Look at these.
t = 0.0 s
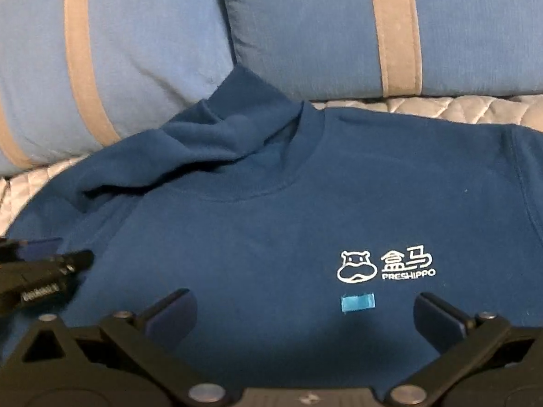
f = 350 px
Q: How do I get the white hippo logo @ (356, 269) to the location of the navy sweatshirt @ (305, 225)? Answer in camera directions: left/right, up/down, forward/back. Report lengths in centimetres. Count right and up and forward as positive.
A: [-3.2, 2.6, 3.2]
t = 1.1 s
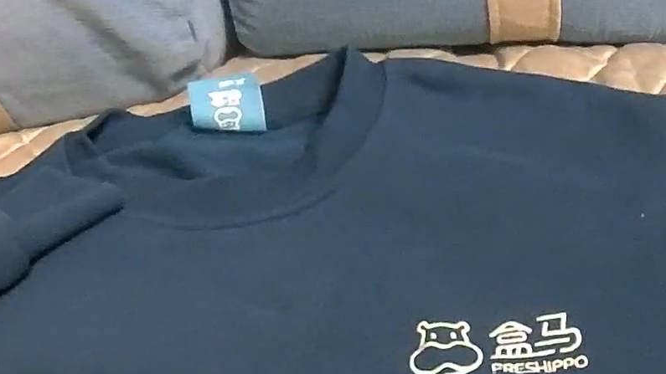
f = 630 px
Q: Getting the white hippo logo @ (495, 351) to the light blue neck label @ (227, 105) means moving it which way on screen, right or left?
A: left
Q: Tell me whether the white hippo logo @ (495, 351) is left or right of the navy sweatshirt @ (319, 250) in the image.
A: right
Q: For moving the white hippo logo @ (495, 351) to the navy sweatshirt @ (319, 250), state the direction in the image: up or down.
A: up
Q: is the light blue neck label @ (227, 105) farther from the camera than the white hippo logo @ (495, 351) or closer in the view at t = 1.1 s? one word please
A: farther
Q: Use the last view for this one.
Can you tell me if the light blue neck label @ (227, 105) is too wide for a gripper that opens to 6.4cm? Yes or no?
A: no
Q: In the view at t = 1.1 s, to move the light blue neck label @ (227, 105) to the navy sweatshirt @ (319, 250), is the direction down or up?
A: down
